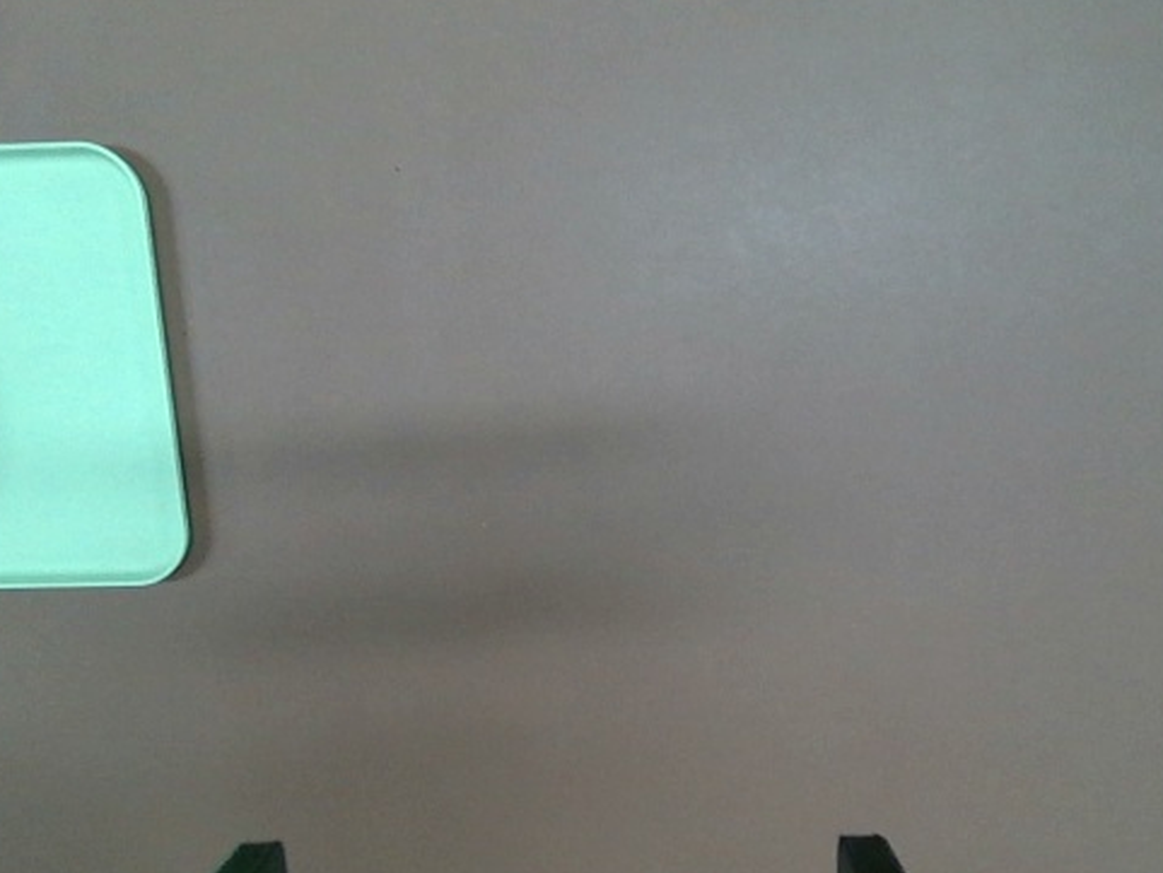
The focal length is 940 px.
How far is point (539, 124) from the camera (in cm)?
52.9
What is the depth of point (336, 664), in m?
0.608
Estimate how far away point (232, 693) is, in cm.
61.5
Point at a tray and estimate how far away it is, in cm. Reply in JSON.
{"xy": [10, 406], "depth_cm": 57.3}
